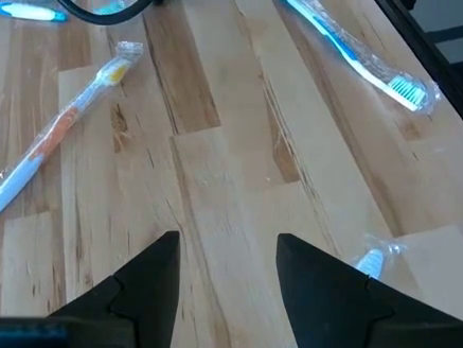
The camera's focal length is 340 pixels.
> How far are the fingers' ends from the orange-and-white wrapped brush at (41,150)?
22 centimetres
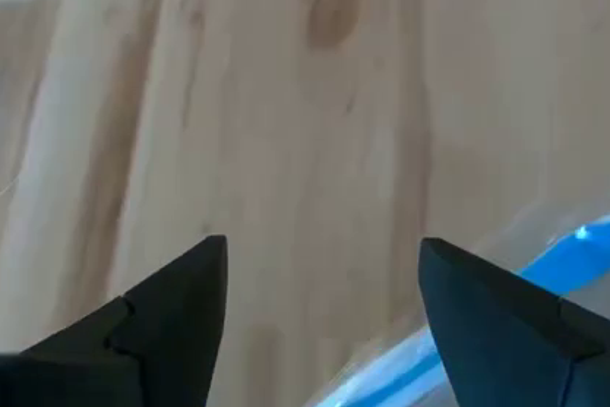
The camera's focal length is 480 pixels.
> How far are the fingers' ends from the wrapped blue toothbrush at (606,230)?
7 centimetres
